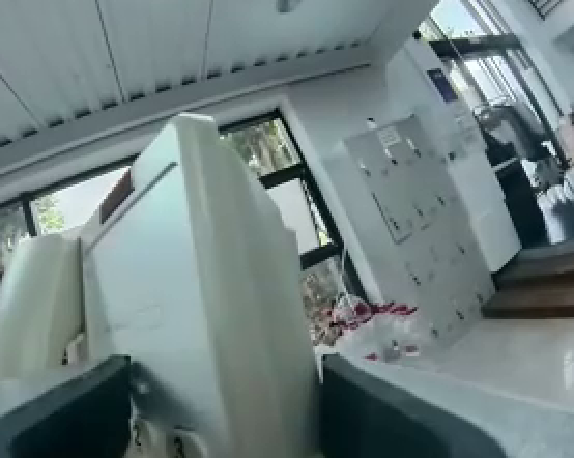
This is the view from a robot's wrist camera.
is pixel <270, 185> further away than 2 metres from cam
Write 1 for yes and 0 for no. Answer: 1
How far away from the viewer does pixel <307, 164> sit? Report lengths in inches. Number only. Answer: 127.7
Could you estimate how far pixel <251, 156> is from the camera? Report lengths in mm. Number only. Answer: 3154
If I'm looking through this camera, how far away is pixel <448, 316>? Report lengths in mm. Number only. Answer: 2519
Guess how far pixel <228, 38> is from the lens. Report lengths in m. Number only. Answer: 2.272
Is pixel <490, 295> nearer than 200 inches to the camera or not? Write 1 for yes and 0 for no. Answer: 1
